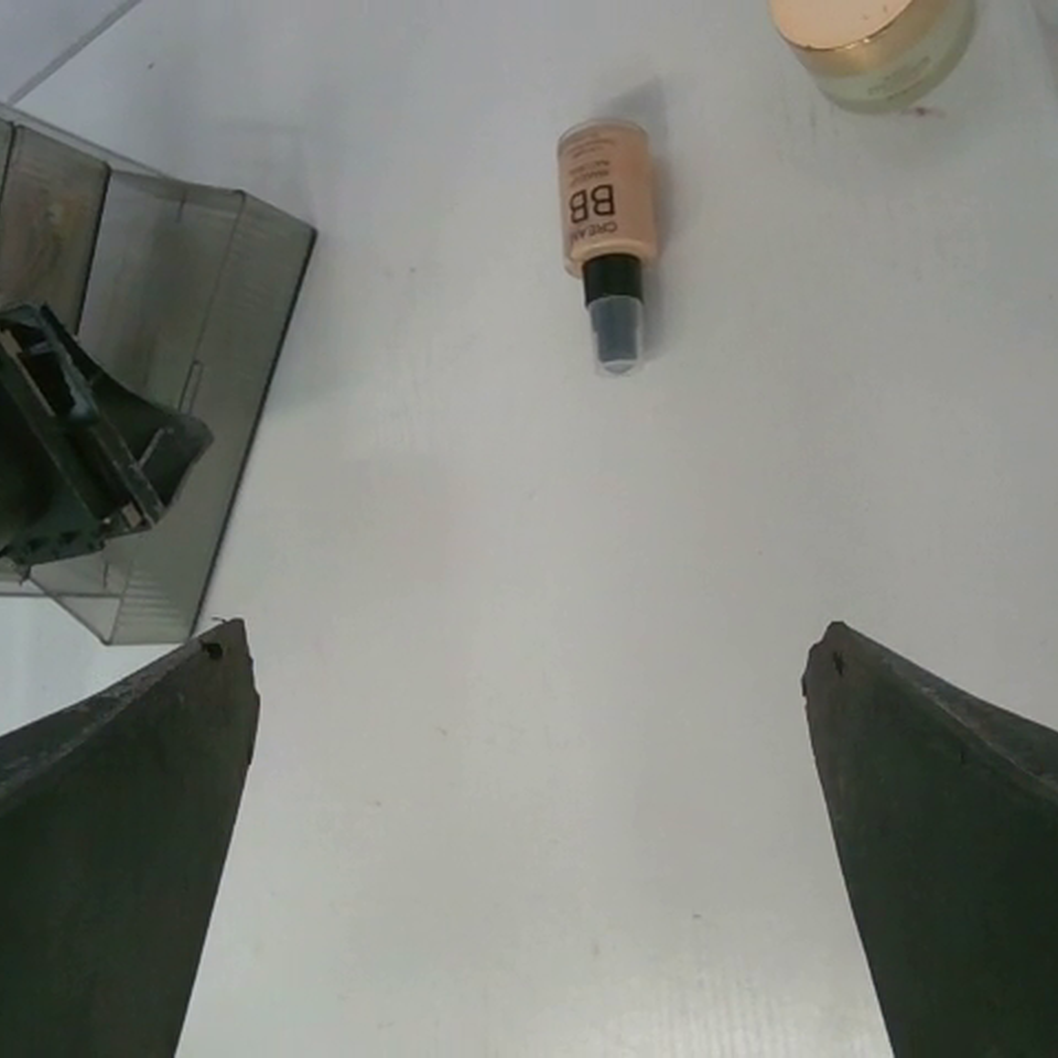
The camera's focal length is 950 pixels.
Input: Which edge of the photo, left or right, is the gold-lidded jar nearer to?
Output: right
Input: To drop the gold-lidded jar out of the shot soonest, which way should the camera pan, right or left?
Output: left
